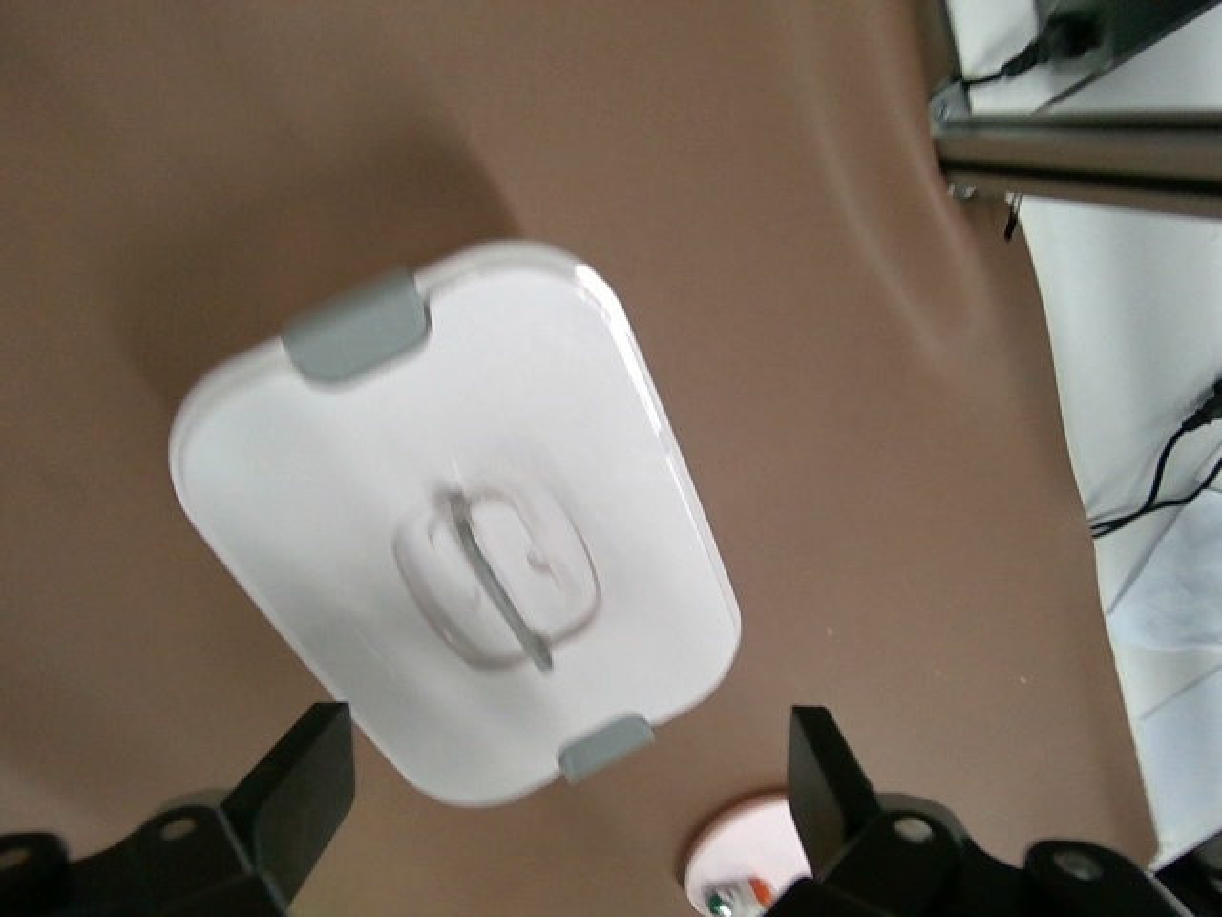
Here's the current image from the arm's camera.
<question>Please work out how wide the white lid at pixel 478,411 is.
A. 7.1 cm
B. 13.0 cm
C. 3.9 cm
D. 23.8 cm</question>
<answer>D.</answer>
<question>what depth is the white lid at pixel 478,411 at
A. 37.2 cm
B. 21.7 cm
C. 63.6 cm</question>
<answer>A.</answer>
